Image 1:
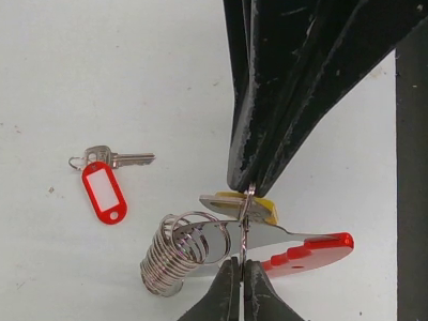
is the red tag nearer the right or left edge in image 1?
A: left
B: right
A: left
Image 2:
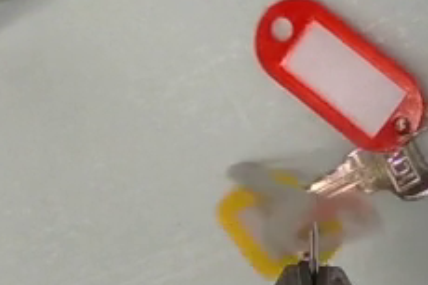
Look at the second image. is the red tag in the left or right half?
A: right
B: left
A: right
